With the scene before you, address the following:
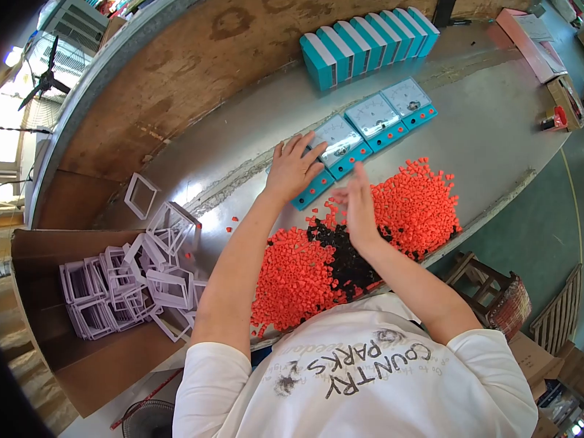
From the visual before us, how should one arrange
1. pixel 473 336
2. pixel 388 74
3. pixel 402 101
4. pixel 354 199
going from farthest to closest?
pixel 388 74 → pixel 402 101 → pixel 354 199 → pixel 473 336

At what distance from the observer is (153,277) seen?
0.49 metres

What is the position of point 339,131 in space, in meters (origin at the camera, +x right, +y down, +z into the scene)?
(0.096, -0.186, 0.439)

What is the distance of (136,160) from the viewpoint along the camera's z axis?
1.710ft

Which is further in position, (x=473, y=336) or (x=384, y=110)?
(x=384, y=110)

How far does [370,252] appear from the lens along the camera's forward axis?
14.07 inches

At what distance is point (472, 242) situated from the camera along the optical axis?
1.08 metres

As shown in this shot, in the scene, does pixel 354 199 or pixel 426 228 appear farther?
pixel 426 228

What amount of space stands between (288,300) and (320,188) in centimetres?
26.6

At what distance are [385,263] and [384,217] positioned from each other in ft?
0.47

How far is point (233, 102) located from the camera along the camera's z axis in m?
0.52

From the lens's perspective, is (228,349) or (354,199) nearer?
(228,349)

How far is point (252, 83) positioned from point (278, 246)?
1.362ft

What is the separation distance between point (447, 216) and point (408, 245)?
0.397 ft

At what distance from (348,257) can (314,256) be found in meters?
0.08

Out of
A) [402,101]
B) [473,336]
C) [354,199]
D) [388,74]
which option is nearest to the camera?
[473,336]

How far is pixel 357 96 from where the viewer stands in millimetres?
470

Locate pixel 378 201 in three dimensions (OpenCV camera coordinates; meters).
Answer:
(0.186, -0.038, 0.458)

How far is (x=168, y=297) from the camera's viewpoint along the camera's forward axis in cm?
55.2

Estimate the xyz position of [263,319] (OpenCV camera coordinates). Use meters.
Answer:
(-0.076, 0.251, 0.520)

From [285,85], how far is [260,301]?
1.775 feet

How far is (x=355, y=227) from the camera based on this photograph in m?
0.36

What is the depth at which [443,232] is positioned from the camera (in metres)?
0.43
